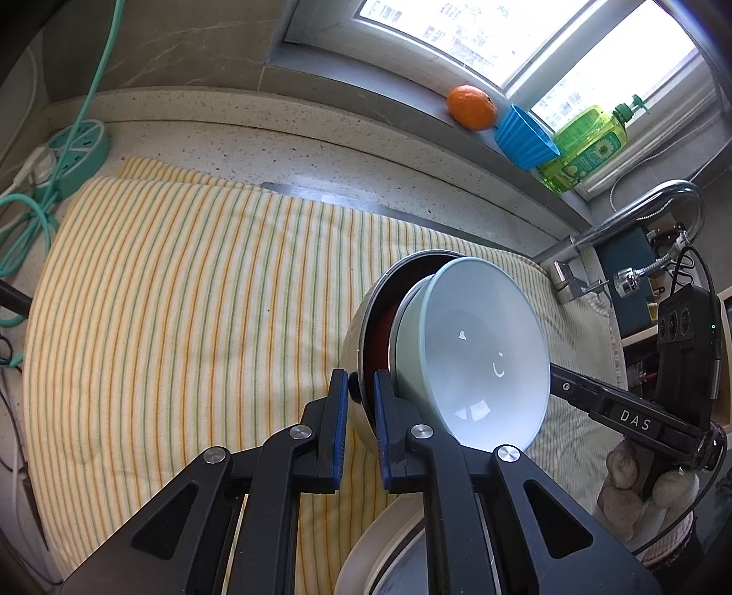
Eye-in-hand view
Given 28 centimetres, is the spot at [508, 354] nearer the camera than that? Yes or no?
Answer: yes
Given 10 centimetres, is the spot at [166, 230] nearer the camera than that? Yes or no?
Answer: no
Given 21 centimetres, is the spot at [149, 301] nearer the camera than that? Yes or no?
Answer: yes
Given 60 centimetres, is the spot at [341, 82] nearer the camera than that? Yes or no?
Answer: yes
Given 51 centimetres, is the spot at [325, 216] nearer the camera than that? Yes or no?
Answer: yes
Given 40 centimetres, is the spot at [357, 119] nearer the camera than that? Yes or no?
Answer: yes
